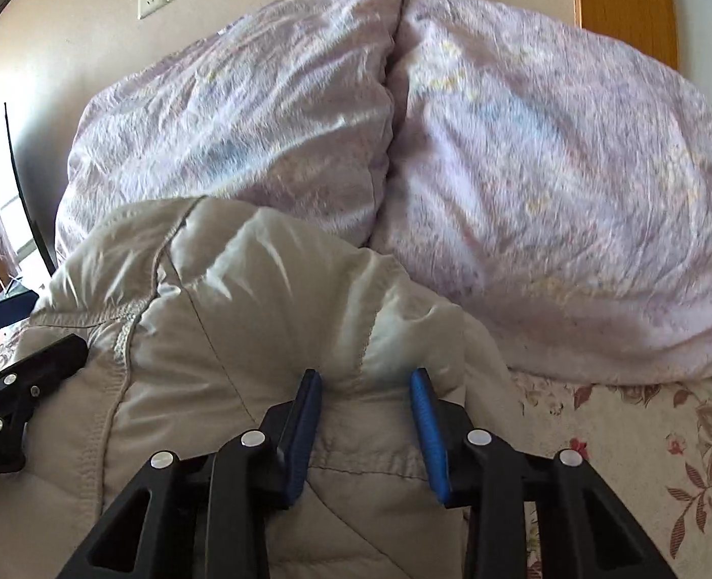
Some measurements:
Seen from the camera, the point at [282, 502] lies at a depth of 6.2 cm.
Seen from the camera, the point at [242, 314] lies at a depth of 12.3 cm.
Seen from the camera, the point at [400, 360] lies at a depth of 11.3 cm.
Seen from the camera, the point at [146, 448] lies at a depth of 8.3 cm.
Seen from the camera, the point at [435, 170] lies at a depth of 24.1 cm.
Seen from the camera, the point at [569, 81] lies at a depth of 16.8 cm.
